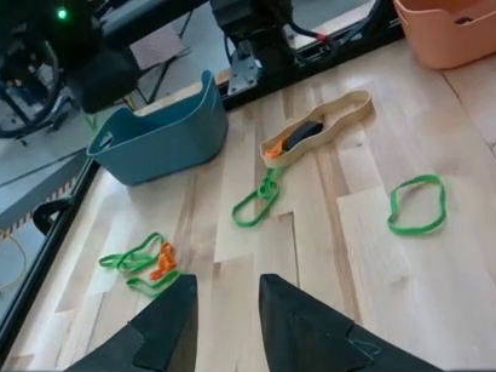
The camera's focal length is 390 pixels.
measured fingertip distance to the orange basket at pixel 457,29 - 44 centimetres
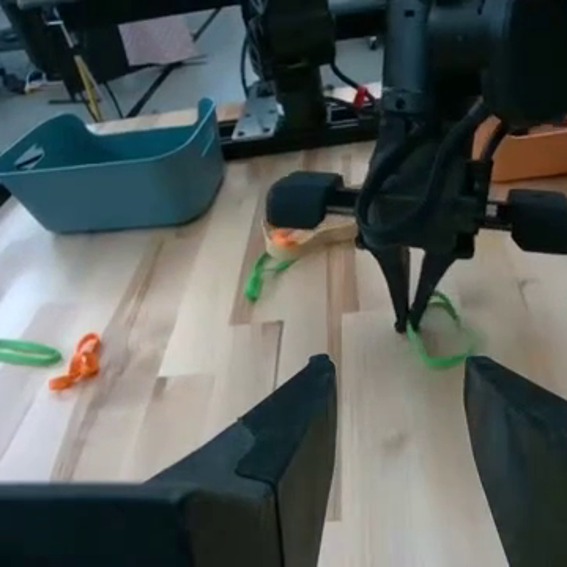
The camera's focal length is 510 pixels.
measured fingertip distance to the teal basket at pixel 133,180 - 42 centimetres
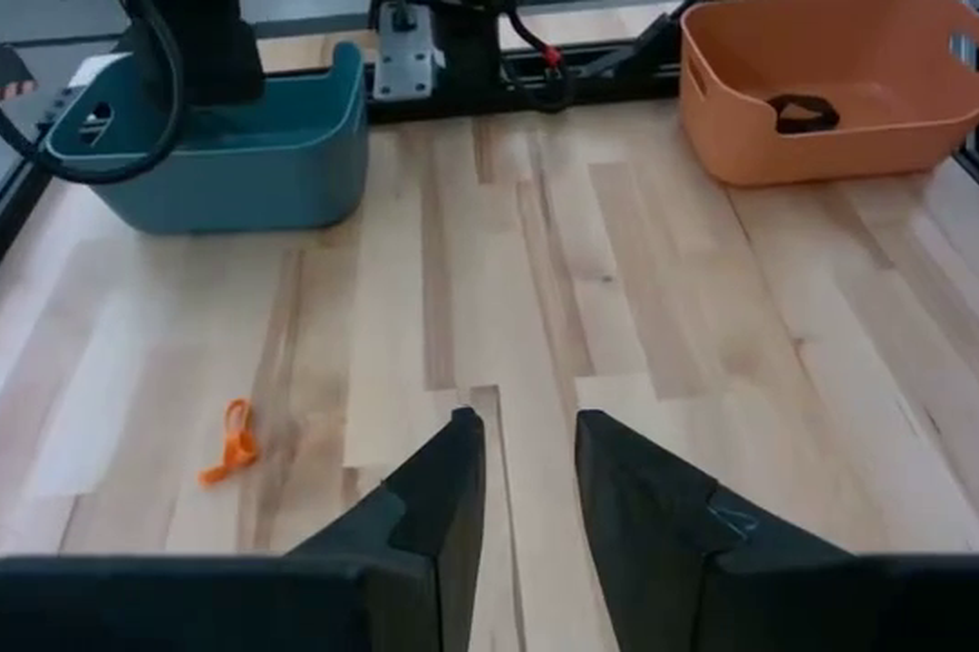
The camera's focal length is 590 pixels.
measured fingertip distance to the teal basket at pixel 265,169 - 33 centimetres
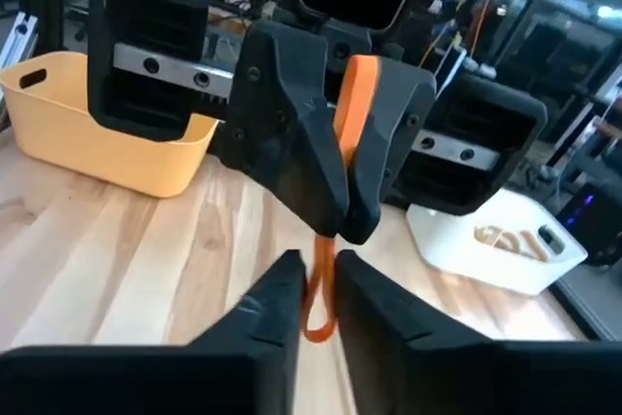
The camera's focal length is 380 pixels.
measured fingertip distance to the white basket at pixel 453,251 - 40 centimetres
